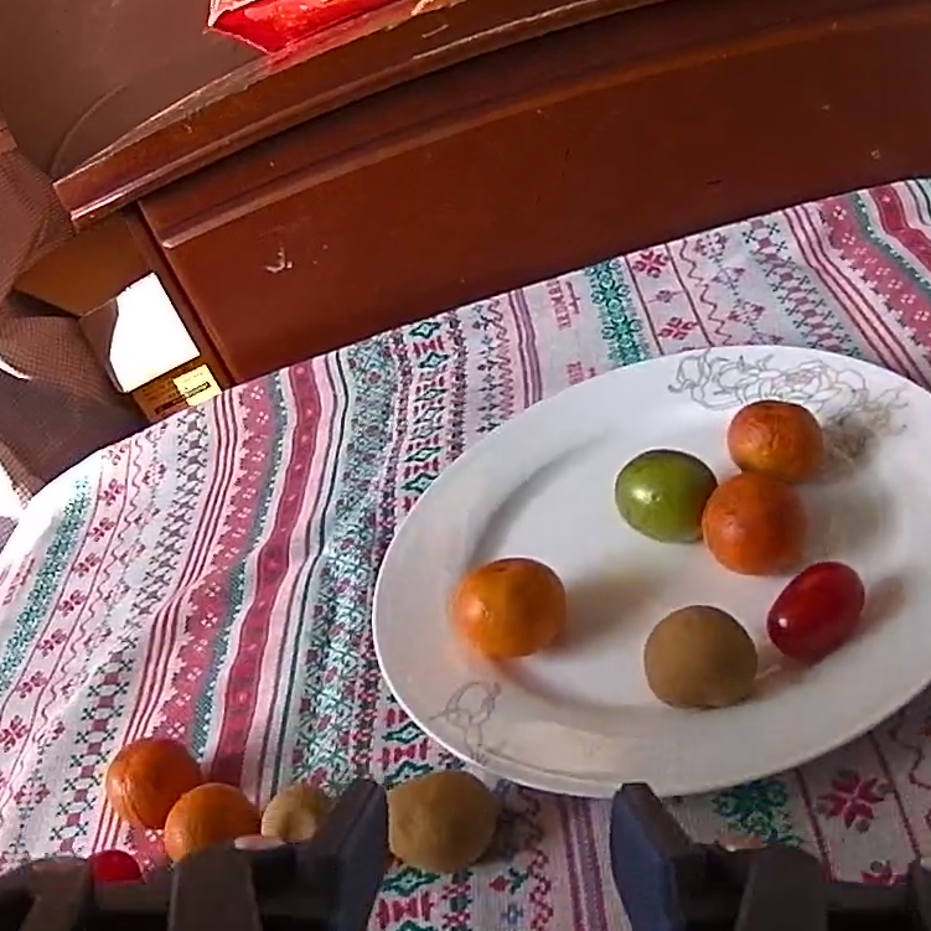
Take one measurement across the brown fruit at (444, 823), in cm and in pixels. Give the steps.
Physical size ≈ 2.6 cm
Opposite edges: (442, 773), (447, 873)
Apparent size = √((447 − 442)² + (873 − 773)²) = 100 px
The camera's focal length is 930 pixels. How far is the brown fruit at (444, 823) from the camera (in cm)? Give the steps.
Depth = focal length × physical size ÷ apparent size = 930 × 2.6 ÷ 100 = 24.2 cm
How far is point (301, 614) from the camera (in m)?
0.345
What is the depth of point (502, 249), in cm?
45.8
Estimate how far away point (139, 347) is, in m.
0.639
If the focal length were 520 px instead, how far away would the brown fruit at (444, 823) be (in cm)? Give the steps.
Depth = focal length × physical size ÷ apparent size = 520 × 2.6 ÷ 100 = 13.5 cm
